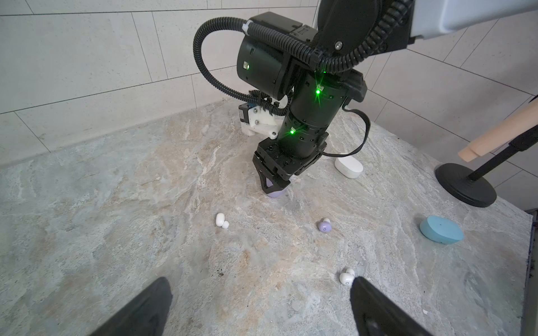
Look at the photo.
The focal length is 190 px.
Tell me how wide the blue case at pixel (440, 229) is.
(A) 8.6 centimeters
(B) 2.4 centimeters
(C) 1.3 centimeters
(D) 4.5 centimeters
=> D
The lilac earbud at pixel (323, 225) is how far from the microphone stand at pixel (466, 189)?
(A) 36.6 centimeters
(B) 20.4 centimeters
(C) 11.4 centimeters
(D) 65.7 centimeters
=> A
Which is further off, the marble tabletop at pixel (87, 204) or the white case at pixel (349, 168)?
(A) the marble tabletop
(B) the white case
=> B
